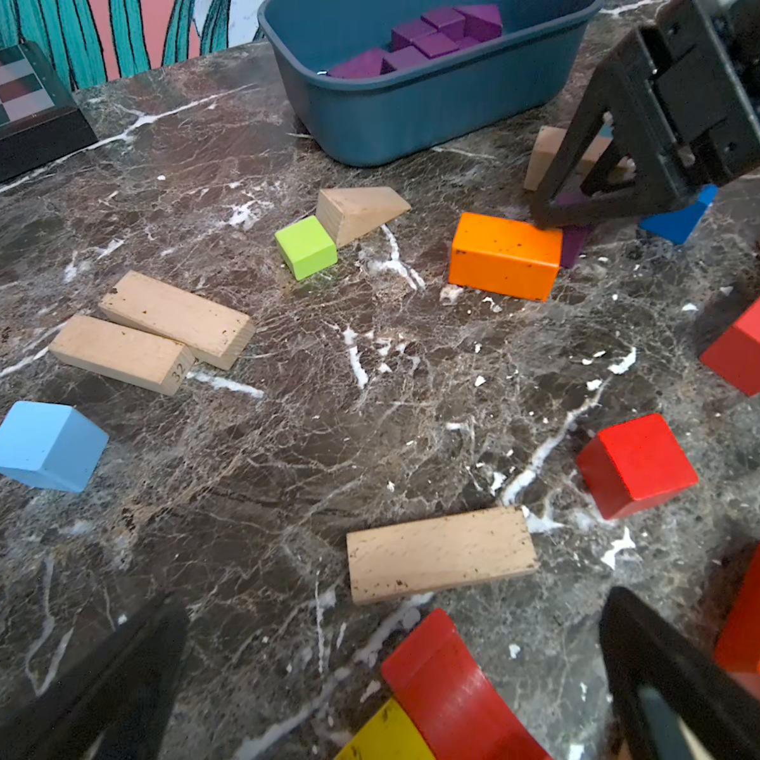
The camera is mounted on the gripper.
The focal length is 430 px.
> Left or right: which direction should I push the orange block at (504, 254) to close its gap with the photo's centre line?
Left
> To centre the orange block at (504, 254) by extending the frame, which side should I extend, left or right?
Right
